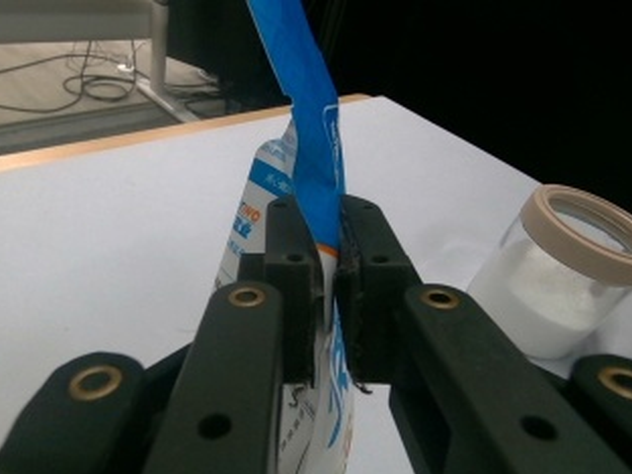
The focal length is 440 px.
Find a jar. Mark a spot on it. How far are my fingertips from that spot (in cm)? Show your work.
Where the fingertips would meet: pixel (329, 250), depth ~ 11.2 cm
Jar: pixel (580, 254), depth ~ 24.7 cm
Forward = object depth - fingertip depth = 24.7 - 11.2 = 13.5 cm
Right of the fingertips ~ 15.4 cm
Down from the fingertips ~ 0.5 cm
Distance = sqrt(forward**2 + right**2 + down**2) = sqrt(13.5**2 + 15.4**2 + 0.5**2) = 20.5 cm
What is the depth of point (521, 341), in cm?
29.3
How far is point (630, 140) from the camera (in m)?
0.856
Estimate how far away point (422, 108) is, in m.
1.303
